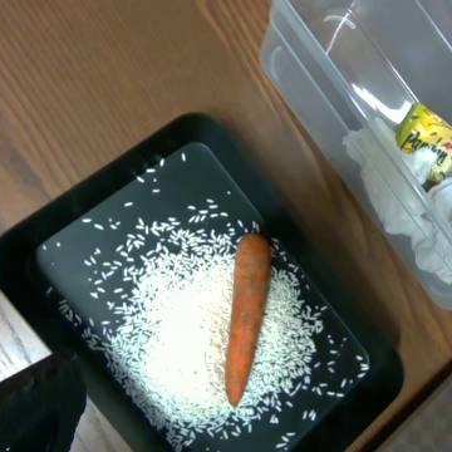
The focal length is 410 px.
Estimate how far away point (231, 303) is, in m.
0.317
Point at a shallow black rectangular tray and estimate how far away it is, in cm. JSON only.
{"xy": [18, 276], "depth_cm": 28.7}
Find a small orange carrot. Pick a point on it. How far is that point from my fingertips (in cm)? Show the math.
Where the fingertips would meet: at (269, 371), depth ~ 9.5 cm
Small orange carrot: at (252, 256), depth ~ 31.1 cm
Forward = object depth - fingertip depth = 31.1 - 9.5 = 21.6 cm
Right of the fingertips ~ -1.5 cm
Down from the fingertips ~ -1.1 cm
Distance = sqrt(forward**2 + right**2 + down**2) = sqrt(21.6**2 + (-1.5)**2 + (-1.1)**2) = 21.7 cm
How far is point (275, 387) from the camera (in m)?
0.329
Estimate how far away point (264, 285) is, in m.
0.316
